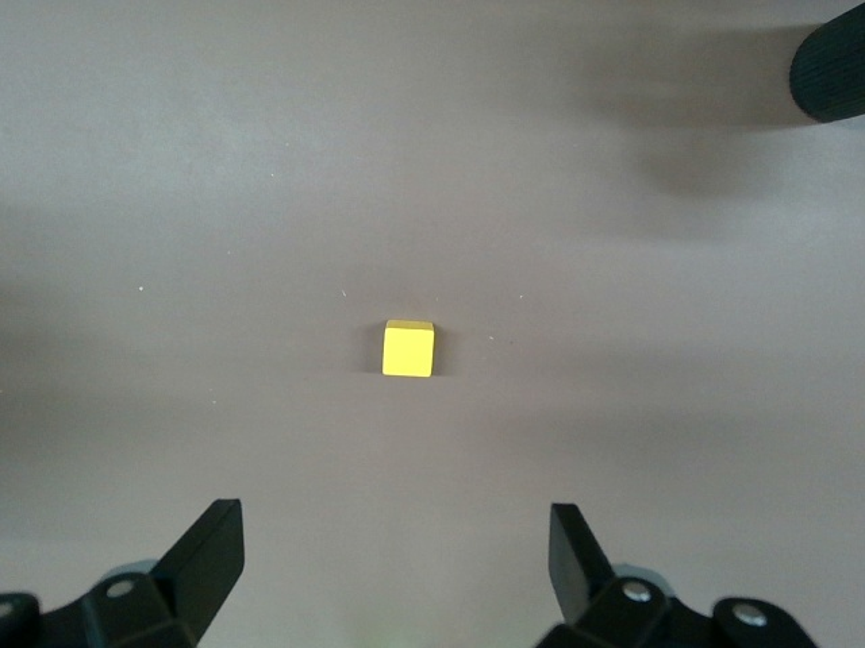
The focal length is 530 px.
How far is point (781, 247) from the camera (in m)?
0.563
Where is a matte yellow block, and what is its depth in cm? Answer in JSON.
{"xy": [410, 340], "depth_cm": 53.0}
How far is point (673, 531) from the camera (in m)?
0.628
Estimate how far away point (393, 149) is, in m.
0.541
